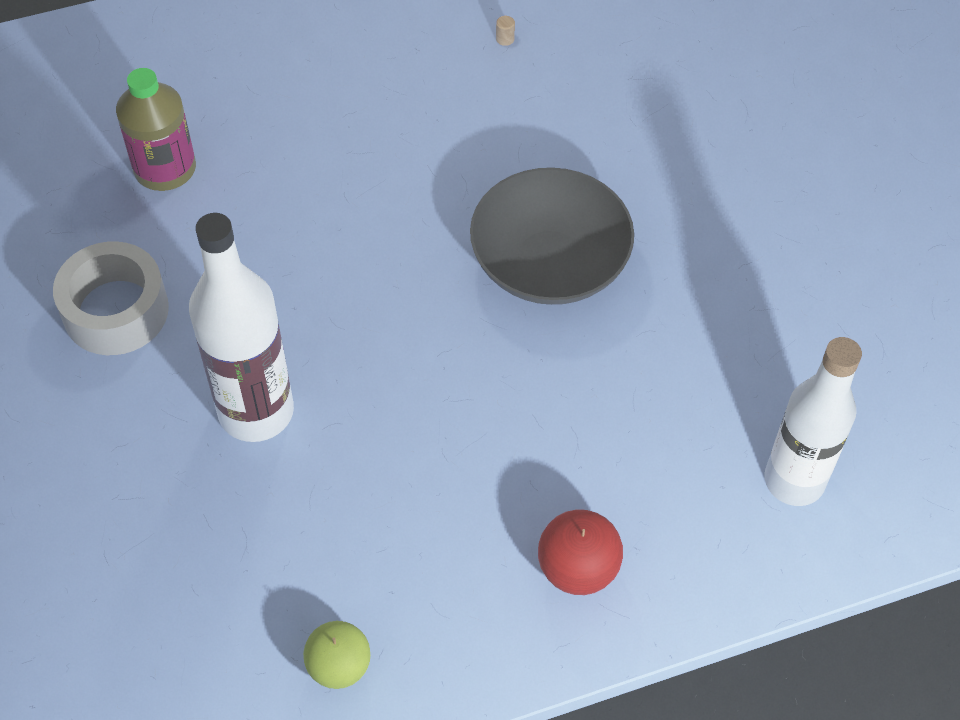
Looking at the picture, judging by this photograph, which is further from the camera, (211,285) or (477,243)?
(477,243)

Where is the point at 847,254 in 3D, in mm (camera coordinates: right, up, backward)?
(391, 112, -1651)

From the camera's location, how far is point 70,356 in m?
1.58

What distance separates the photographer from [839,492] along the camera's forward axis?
59.12 inches

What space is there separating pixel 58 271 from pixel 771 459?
0.73 metres

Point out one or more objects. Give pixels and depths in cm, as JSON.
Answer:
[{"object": "cylinder", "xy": [505, 30], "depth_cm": 178.3}, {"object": "bottle", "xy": [239, 338], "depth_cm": 137.0}]

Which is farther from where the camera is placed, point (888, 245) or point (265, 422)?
point (888, 245)

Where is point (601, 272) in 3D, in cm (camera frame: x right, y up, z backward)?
(12.7, 9.1, -162.2)

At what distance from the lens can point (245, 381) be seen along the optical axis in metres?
1.43

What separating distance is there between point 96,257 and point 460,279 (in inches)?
14.75

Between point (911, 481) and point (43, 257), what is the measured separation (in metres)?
0.92

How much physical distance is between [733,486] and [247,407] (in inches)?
18.64

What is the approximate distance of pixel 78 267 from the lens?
1578mm

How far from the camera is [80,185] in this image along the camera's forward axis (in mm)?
1694

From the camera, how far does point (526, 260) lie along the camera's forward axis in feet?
5.38

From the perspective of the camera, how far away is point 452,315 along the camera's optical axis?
5.273ft

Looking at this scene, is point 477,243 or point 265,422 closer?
point 265,422

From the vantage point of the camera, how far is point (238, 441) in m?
1.53
